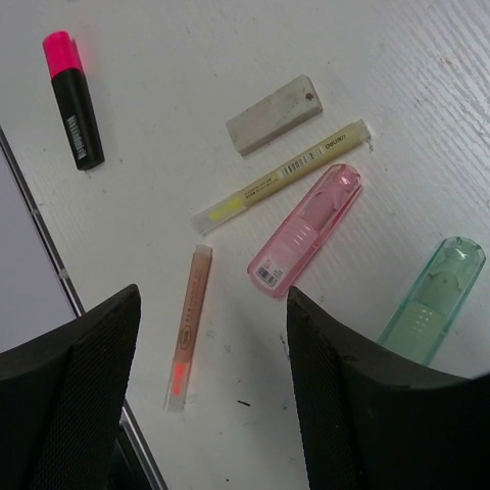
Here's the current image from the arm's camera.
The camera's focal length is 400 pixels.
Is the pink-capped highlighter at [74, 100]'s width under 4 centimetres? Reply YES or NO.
YES.
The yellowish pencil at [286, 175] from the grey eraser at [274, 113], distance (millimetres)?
Straight line: 35 millimetres.
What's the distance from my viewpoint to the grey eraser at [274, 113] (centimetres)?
22.6 centimetres from the camera.
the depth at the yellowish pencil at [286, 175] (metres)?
0.226 metres or so.
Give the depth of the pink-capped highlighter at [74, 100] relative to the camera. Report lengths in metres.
0.299 metres.
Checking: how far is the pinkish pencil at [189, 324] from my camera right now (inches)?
10.6 inches from the camera.
